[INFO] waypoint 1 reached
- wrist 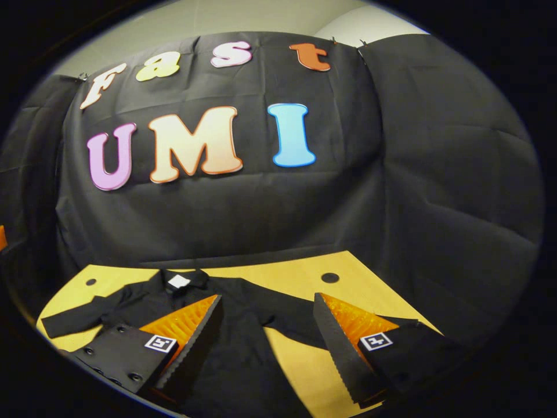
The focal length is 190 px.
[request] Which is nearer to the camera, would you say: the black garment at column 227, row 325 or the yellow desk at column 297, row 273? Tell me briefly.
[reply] The black garment.
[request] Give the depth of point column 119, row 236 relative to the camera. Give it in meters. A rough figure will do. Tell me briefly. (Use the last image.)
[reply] It's about 0.59 meters away.
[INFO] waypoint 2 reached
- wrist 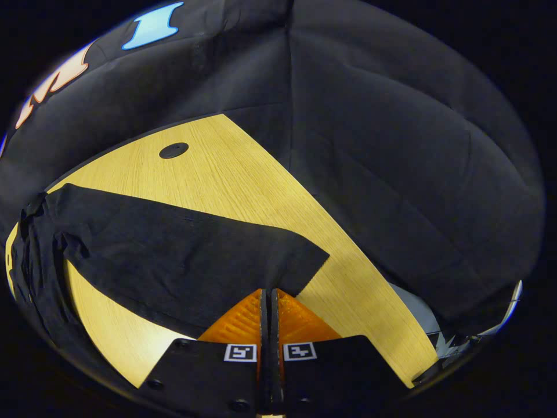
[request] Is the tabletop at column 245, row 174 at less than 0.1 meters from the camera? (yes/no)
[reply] No.
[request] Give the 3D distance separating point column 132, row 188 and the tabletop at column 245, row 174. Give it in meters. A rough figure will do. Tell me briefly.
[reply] Around 0.16 meters, point to point.
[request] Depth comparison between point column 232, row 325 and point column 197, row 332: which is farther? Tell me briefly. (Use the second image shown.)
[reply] My answer is point column 197, row 332.
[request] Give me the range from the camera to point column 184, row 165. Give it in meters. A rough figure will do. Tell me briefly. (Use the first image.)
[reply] I'd say 0.62 meters.
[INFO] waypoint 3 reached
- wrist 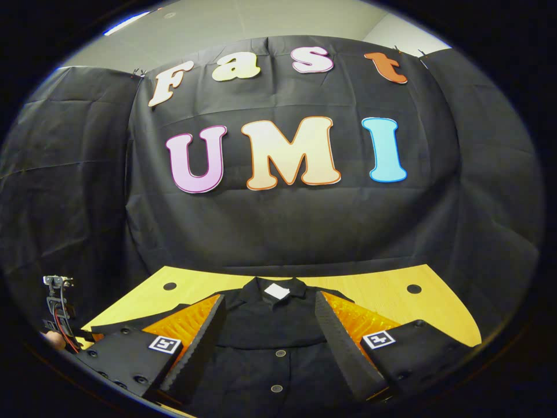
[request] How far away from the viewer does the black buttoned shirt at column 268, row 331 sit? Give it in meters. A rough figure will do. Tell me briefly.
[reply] Approximately 0.34 meters.
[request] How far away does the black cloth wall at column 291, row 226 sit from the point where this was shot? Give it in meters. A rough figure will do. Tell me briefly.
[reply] The depth is 0.72 meters.
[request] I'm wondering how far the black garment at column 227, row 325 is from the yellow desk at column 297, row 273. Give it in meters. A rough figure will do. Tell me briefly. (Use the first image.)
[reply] They're about 0.28 meters apart.
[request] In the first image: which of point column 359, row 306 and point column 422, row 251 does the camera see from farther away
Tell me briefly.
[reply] The more distant is point column 422, row 251.
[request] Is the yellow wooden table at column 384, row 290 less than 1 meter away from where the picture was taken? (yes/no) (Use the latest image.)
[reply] Yes.
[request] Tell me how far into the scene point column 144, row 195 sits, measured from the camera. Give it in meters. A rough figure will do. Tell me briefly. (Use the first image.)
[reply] About 0.60 meters.
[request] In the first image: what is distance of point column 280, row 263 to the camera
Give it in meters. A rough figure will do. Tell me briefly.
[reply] About 0.59 meters.
